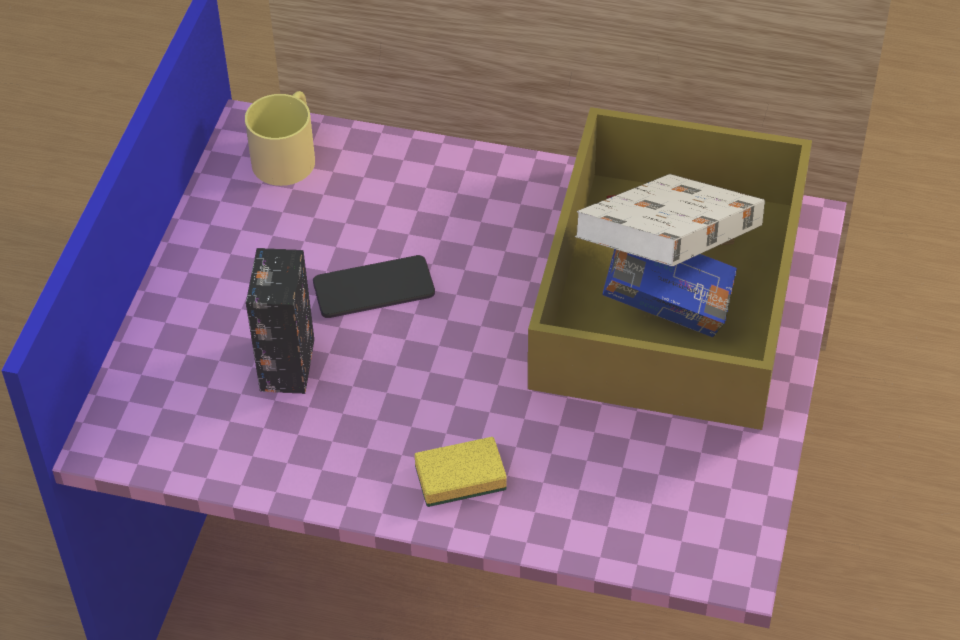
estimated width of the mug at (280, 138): 0.1 meters
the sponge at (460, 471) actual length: 0.1 meters
